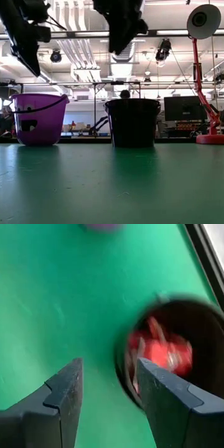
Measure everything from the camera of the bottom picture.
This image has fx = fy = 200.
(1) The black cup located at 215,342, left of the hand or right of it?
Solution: Hmm, right.
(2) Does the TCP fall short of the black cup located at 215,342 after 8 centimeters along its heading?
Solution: yes
